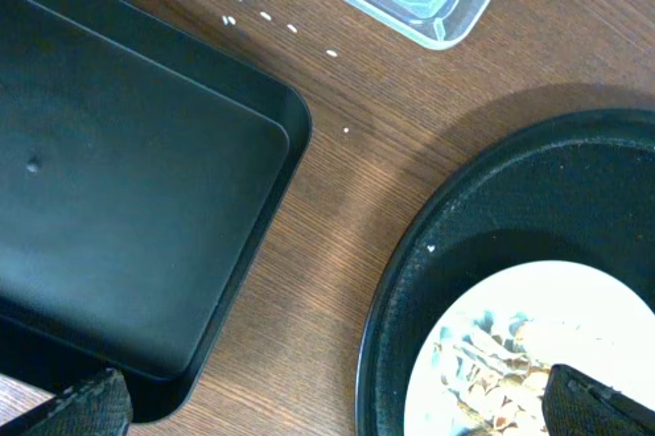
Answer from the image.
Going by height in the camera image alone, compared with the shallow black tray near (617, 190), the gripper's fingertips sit lower.
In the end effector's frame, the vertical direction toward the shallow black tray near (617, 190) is down.
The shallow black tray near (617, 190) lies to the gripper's right.
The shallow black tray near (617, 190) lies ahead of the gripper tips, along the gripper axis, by 8 inches.
